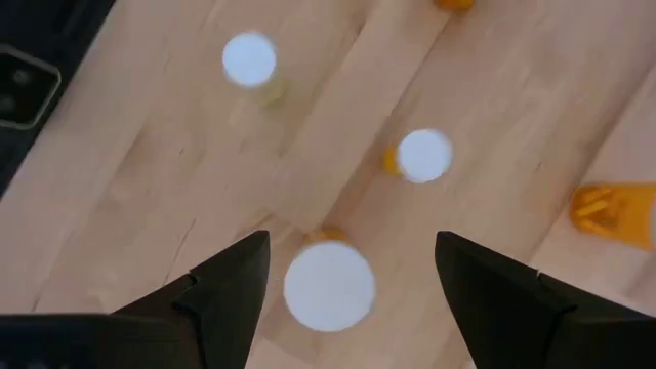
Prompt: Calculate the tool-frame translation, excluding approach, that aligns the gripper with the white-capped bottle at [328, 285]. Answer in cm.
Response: Left: 1.0cm / down: 4.4cm.

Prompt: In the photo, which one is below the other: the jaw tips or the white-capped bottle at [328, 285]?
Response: The white-capped bottle at [328, 285].

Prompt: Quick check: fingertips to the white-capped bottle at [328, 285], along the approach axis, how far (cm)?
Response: Approx. 3.7cm.

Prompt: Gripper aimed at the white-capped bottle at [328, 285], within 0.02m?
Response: no

